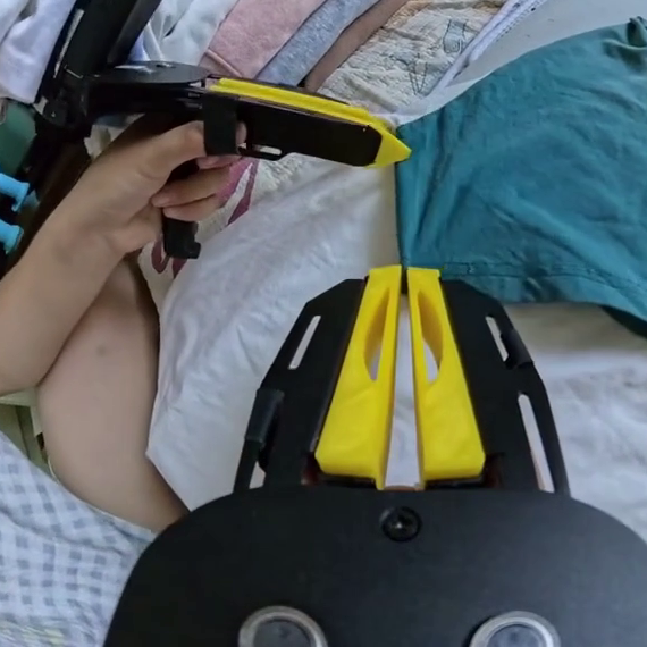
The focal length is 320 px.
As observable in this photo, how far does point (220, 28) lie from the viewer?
0.204 metres

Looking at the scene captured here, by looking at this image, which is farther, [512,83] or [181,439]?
[181,439]

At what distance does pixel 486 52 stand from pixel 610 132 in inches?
5.94

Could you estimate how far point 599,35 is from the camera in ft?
0.472

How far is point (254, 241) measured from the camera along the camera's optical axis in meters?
0.272

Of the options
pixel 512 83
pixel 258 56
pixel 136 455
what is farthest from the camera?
pixel 136 455

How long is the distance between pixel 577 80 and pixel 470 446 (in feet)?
0.982

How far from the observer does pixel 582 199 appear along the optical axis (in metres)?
0.152

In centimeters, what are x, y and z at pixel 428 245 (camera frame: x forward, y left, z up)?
(19.2, -6.6, 4.9)

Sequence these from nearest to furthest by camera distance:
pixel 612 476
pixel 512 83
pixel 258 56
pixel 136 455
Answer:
pixel 612 476, pixel 512 83, pixel 258 56, pixel 136 455

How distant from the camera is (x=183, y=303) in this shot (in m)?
0.299

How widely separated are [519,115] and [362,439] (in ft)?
0.819

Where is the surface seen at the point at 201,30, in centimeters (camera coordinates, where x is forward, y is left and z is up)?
(19.3, 12.1, 23.5)

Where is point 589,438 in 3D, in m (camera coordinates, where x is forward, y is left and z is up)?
(0.139, -0.149, -0.075)

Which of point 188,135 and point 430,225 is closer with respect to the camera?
point 188,135

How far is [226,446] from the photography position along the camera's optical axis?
0.243m

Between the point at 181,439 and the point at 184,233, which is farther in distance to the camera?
the point at 181,439

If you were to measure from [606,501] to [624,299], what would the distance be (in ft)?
0.419

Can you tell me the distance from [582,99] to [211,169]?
11.13 inches

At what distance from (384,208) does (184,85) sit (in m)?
0.152

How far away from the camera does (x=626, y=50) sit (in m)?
0.131

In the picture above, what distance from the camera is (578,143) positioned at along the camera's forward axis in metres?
0.156

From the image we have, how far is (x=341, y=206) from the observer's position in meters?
0.238
